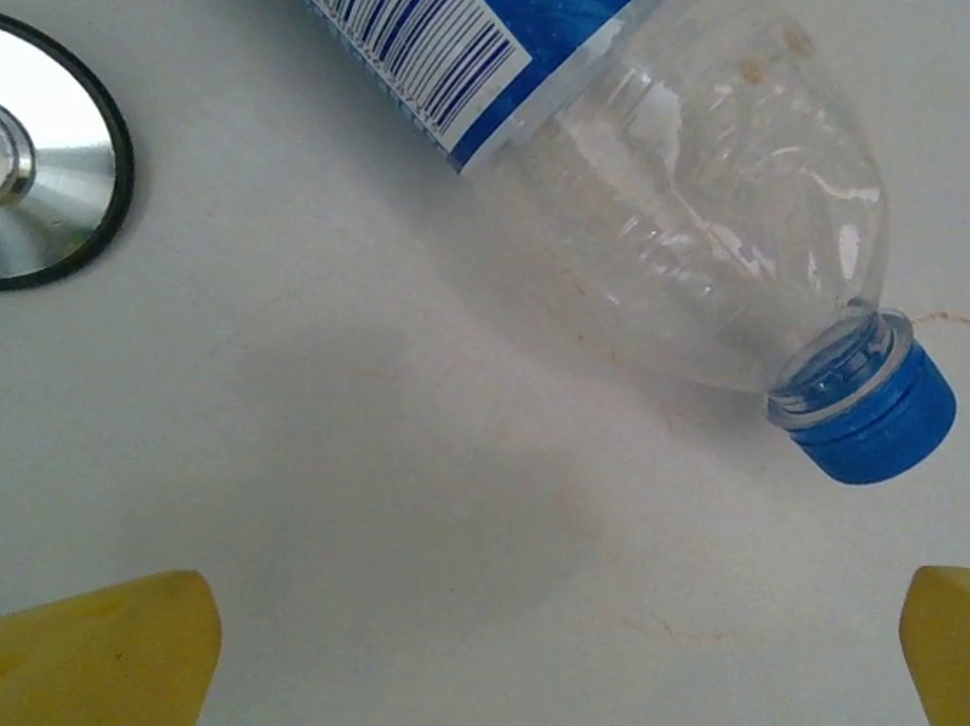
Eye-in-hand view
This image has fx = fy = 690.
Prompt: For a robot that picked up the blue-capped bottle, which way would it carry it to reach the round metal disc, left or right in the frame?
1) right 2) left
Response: 2

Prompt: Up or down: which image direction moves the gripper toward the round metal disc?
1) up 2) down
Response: 1

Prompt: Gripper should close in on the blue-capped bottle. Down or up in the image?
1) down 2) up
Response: 2

